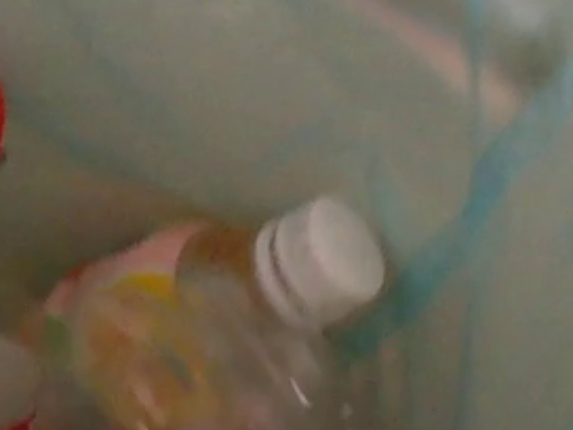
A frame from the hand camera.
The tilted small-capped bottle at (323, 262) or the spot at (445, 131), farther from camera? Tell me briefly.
Farther: the tilted small-capped bottle at (323, 262)

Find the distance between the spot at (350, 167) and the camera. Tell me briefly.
20.5 cm, roughly.

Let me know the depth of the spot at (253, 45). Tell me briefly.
I'd estimate 19.3 cm.

